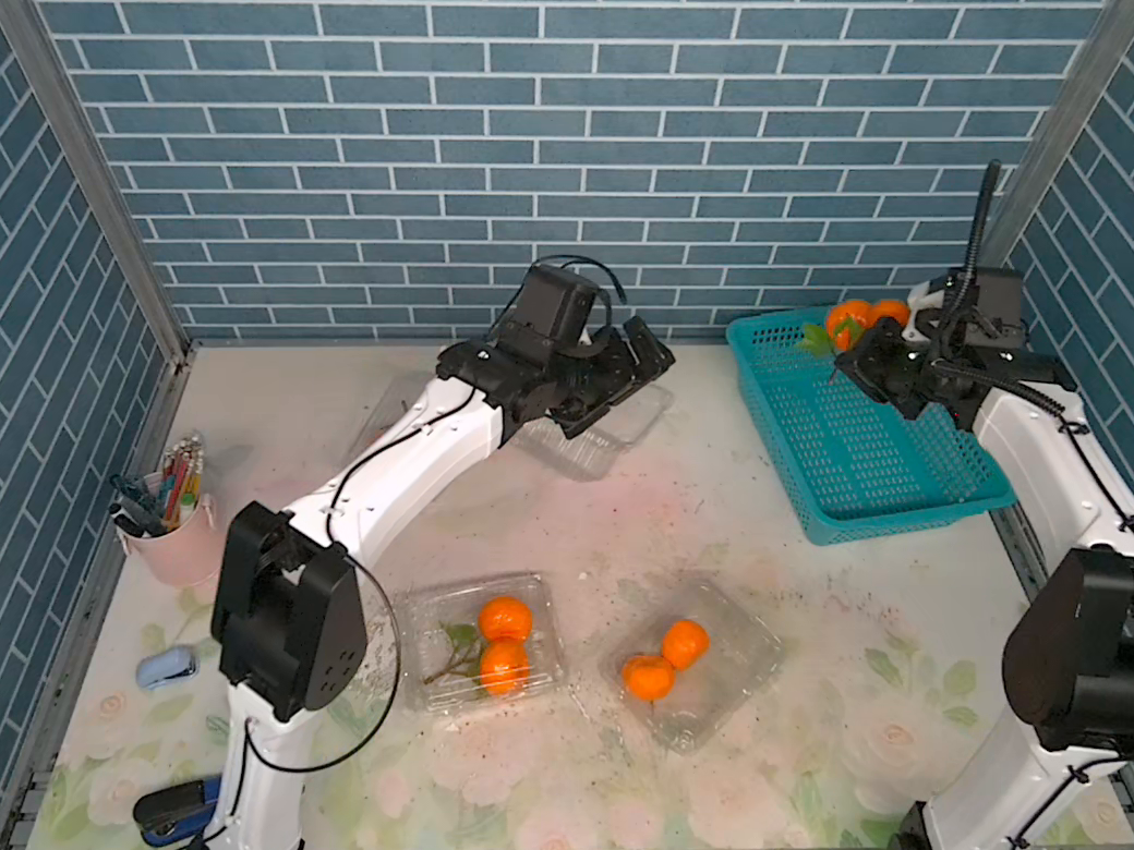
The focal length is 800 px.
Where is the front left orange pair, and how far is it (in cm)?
(494, 651), 87.2 cm
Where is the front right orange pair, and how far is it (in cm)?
(685, 644), 88.2 cm
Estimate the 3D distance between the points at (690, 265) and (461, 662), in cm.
64.2
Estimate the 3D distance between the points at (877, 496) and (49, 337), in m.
1.053
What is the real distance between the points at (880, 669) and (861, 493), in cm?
24.2
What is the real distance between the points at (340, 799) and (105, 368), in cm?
64.8
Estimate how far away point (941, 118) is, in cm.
99.2
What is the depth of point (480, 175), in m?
1.043
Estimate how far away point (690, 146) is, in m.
1.011
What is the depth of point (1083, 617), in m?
0.482
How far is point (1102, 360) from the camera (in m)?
0.931
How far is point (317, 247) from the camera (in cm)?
113.7
